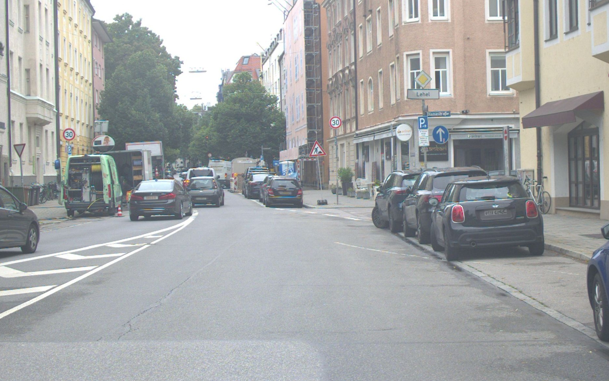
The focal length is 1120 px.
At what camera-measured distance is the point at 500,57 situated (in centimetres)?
5191

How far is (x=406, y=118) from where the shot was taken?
56.3 metres

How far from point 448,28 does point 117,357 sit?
43.2 meters

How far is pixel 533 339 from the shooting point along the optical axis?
10528 millimetres

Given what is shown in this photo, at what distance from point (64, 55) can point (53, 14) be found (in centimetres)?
952

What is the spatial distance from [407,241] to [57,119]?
42.9m

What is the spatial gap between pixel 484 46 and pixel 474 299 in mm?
39010

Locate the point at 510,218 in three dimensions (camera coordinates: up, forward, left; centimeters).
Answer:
(-48, 1919, -353)

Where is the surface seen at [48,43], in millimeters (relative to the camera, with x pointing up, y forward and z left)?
(8183, 62648, 14322)

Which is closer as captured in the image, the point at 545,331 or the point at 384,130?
the point at 545,331

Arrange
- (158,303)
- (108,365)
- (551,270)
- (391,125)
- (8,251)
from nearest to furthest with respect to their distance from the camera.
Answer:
(108,365)
(158,303)
(551,270)
(8,251)
(391,125)

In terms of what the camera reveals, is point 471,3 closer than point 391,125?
Yes

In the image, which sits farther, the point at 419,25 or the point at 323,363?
the point at 419,25

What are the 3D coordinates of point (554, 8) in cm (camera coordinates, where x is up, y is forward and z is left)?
(535, 3307, -740)

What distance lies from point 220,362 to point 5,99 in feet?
155

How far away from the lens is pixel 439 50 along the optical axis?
51.1m

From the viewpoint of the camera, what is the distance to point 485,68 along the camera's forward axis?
170 ft

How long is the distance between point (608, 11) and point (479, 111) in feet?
83.9

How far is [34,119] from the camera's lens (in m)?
61.3

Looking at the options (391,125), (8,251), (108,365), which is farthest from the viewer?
(391,125)

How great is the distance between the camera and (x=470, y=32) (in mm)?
51484

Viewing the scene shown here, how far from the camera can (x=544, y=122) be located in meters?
31.8

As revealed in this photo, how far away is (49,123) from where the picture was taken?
6558 cm
